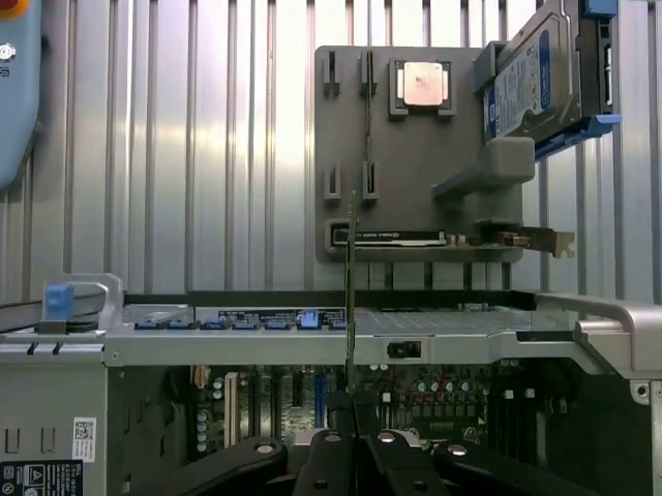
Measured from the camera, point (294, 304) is 38.8 cm away.
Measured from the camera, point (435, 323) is 28.6 cm away.
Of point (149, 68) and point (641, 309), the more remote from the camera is point (149, 68).
